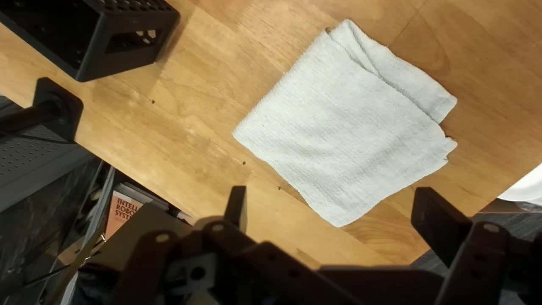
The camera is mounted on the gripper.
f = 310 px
| lens-to-table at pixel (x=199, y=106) distance | 44.0 cm |
| the towel physical width | 22.1 cm |
